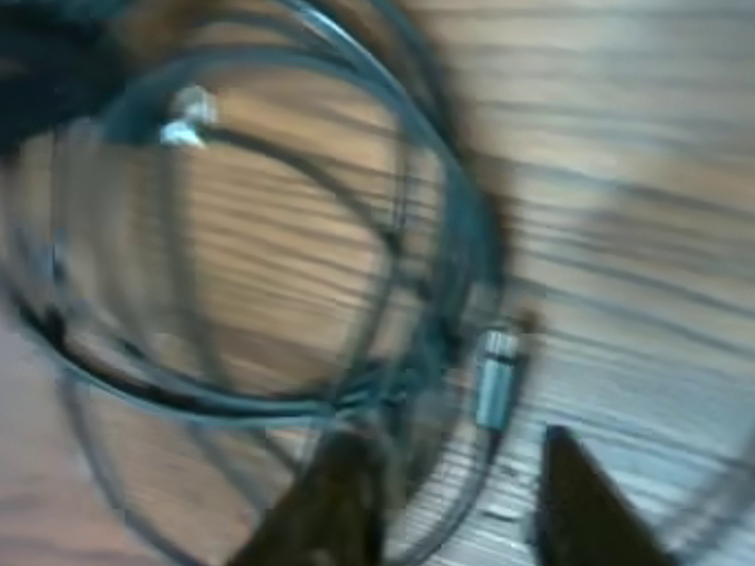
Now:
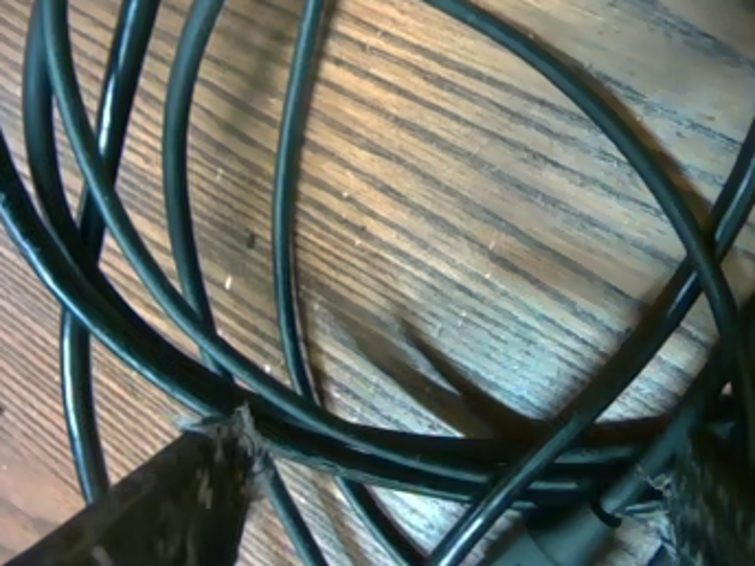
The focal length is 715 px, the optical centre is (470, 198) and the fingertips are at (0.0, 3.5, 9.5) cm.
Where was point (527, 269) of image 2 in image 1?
[317, 275]
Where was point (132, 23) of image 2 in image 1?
[60, 194]
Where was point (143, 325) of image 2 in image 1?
[120, 372]
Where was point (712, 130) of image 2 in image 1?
[380, 173]
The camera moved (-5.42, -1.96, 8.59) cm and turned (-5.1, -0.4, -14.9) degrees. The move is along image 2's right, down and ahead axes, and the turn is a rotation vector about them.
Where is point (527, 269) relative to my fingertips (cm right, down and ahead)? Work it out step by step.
In image 1: (317, 275)
Lens distortion: small
With the camera's turn undone = (317, 275) rotated by (5.1, 0.4, 14.9) degrees = (316, 171)
Parallax in x = 316 - 527 = -211 px
Pixels from centre = 316 - 470 = -154 px
Depth = (focal length * move right - pixels from centre * move ahead) / parallax = (715 * (-5.42) - (-154) * 8.59) / (-211) = (-3875.3 - (-1322.86)) / (-211) = -2552.44 / (-211) = 12.1 cm
Right of the camera = (x - centre x) * depth / focal length = (527 - 470) * 12.1 / 715 = 1.0 cm
Down from the camera = (y - centre y) * depth / focal length = (269 - 198) * 12.1 / 715 = 1.2 cm
Offset = (right, down, depth) - fingertips = (1.0, 1.2, 12.1) - (0.0, 3.5, 9.5) = (1.0, -2.3, 2.6) cm
Between the fingers? no
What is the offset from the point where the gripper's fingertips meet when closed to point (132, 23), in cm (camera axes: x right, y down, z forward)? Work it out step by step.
In image 1: (60, 194)
Lens distortion: too large to triangulate
Depth by eye ~ 10.5 cm
Right of the camera = (x - centre x) * depth / focal length = (132 - 470) * 10.5 / 715 = -5.0 cm
Down from the camera = (y - centre y) * depth / focal length = (23 - 198) * 10.5 / 715 = -2.6 cm
Offset = (right, down, depth) - fingertips = (-5.0, -2.6, 10.5) - (0.0, 3.5, 9.5) = (-5.0, -6.1, 1.0) cm
Between the fingers? no
